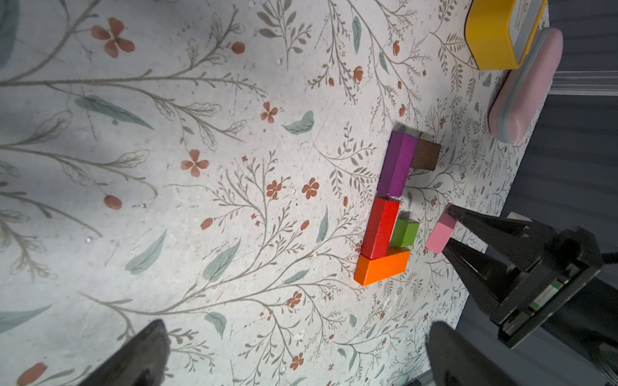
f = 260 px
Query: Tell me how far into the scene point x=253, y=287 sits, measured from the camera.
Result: 19.7 cm
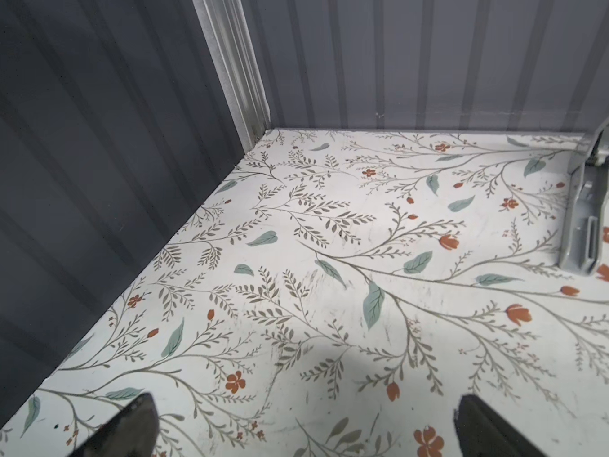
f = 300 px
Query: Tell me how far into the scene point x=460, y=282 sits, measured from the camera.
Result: 22.8 cm
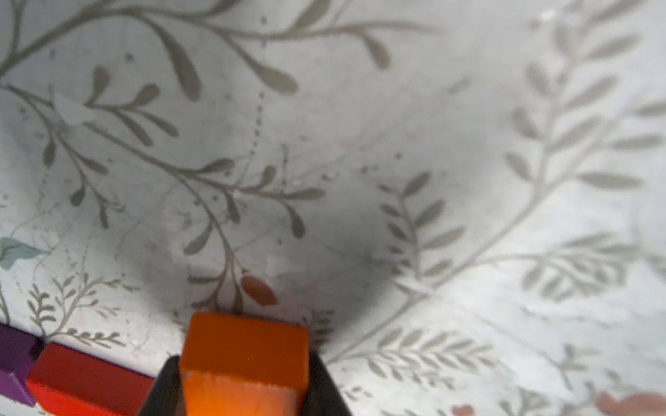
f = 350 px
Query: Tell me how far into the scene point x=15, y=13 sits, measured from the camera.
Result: 4.7 cm
